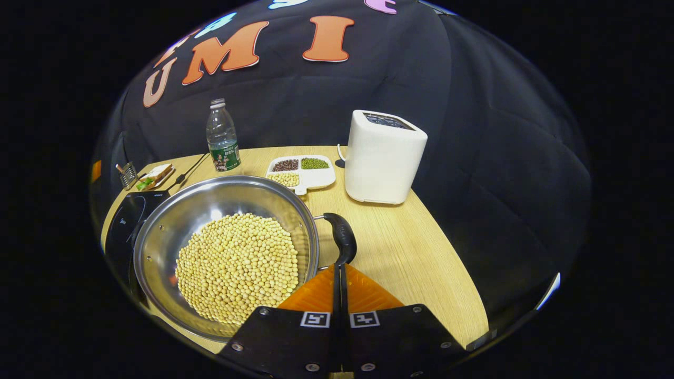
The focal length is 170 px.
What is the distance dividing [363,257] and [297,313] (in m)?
0.168

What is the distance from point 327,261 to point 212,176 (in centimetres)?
38.9

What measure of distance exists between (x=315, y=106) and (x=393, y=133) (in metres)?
0.430

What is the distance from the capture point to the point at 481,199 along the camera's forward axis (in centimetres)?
45.9

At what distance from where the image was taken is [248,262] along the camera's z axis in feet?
0.580

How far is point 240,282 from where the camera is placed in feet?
0.495

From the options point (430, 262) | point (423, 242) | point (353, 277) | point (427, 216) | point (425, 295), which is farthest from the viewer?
point (427, 216)

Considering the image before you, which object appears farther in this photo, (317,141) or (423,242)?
(317,141)

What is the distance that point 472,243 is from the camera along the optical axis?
1.599 feet

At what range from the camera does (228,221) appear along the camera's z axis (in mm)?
229

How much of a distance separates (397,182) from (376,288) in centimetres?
21.3

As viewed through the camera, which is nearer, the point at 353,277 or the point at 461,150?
the point at 353,277

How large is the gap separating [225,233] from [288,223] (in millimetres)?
107

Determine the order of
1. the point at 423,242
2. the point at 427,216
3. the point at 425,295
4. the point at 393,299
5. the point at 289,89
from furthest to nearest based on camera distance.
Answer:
the point at 289,89 > the point at 427,216 > the point at 423,242 > the point at 425,295 > the point at 393,299

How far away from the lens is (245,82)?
0.398 meters

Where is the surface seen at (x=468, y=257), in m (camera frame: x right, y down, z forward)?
(0.547, 0.300, 0.494)

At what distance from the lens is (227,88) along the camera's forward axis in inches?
15.39

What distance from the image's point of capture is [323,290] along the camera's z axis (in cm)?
9.6

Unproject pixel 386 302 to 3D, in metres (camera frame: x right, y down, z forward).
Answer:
(0.029, 0.073, 0.077)

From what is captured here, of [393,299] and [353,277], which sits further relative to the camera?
[353,277]

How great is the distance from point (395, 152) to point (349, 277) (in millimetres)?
204

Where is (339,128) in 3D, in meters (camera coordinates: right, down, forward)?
(0.007, -0.281, 0.596)

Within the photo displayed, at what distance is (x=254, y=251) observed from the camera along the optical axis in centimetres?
19.4
